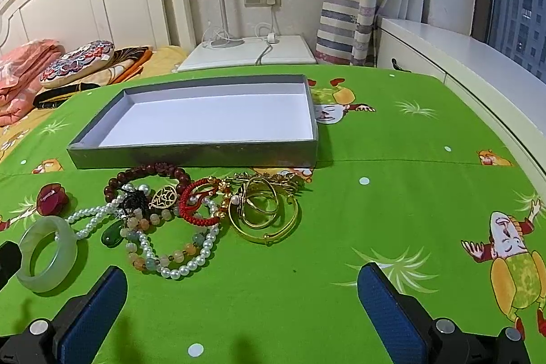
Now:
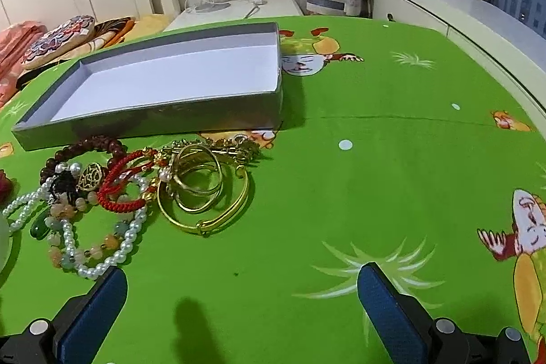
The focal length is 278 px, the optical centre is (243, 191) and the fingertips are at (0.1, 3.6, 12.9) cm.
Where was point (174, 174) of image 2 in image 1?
[246, 198]
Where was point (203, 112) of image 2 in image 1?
[254, 152]
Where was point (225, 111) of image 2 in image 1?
[272, 152]
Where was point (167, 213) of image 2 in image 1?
[238, 228]
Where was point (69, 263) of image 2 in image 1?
[153, 266]
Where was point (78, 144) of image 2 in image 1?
[141, 168]
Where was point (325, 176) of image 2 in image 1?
[351, 203]
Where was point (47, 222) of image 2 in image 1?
[123, 232]
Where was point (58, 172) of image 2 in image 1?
[129, 191]
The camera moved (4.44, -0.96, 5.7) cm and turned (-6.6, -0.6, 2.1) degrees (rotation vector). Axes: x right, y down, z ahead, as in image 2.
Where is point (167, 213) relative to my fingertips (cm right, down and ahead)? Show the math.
In image 1: (238, 228)
Lens distortion: small
With the camera's turn undone = (238, 228) rotated by (6.6, 0.6, -2.1) degrees = (242, 196)
Shift in x = 242 - 167 = 75 px
Pixels from centre = 242 - 243 = -1 px
Depth = (focal length · move right - pixels from centre · move ahead) / shift = (278 · 4.44 - (-1) · 5.7) / 75 = (1234.32 - (-5.7)) / 75 = 1240.02 / 75 = 16.5 cm
Right of the camera = (x - centre x) · depth / focal length = (167 - 243) · 16.5 / 278 = -4.5 cm
Down from the camera = (y - centre y) · depth / focal length = (213 - 191) · 16.5 / 278 = 1.3 cm
Offset = (right, down, depth) - fingertips = (-4.5, 1.3, 16.5) - (0.1, 3.6, 12.9) = (-4.6, -2.3, 3.6) cm
Between the fingers? no
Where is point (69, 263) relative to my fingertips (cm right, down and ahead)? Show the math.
In image 1: (153, 266)
Lens distortion: too large to triangulate
Estimated depth ≈ 14.4 cm
Right of the camera ≈ -10.8 cm
Down from the camera ≈ 4.5 cm
Offset = (right, down, depth) - fingertips = (-10.8, 4.5, 14.4) - (0.1, 3.6, 12.9) = (-10.9, 0.9, 1.5) cm
Between the fingers? no
